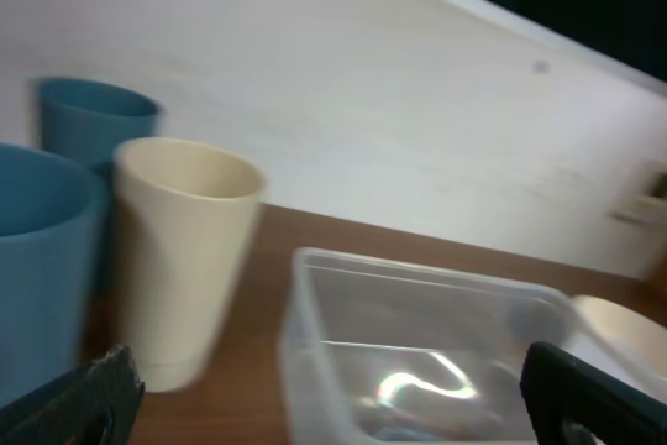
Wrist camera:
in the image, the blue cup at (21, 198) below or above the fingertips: Above.
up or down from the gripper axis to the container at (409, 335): Down.
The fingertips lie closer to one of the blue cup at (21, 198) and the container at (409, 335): the blue cup.
